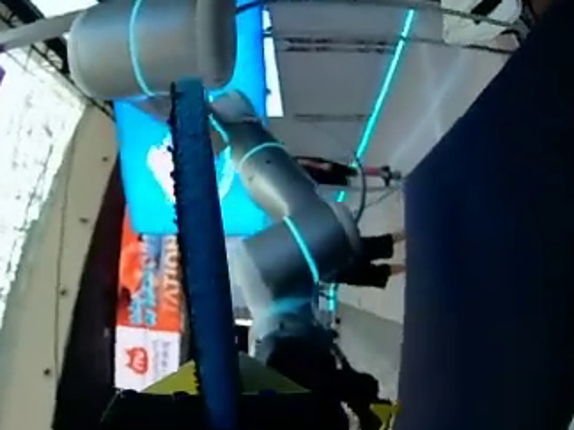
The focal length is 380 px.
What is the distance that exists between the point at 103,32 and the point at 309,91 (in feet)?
13.913

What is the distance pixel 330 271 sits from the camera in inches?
19.04

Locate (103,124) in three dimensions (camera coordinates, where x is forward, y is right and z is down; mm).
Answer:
(6236, -3371, -1701)

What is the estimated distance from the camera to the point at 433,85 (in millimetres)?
2706

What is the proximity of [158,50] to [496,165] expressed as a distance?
48.0 centimetres

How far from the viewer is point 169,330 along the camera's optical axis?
642.8 centimetres

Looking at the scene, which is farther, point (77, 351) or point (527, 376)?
point (77, 351)

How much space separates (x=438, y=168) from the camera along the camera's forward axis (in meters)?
0.757

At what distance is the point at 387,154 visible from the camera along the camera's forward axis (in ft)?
14.362

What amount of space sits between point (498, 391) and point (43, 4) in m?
3.398

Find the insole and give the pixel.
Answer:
(201, 289)

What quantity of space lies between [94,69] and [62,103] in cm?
591.4

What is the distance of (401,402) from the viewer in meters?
0.885

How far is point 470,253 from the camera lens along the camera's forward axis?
23.29 inches

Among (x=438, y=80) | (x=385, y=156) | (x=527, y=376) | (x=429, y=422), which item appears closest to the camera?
(x=527, y=376)

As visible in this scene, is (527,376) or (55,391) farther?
(55,391)

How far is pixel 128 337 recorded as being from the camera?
6.332m

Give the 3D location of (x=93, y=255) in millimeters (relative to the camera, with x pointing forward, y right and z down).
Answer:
(5969, -3400, 739)
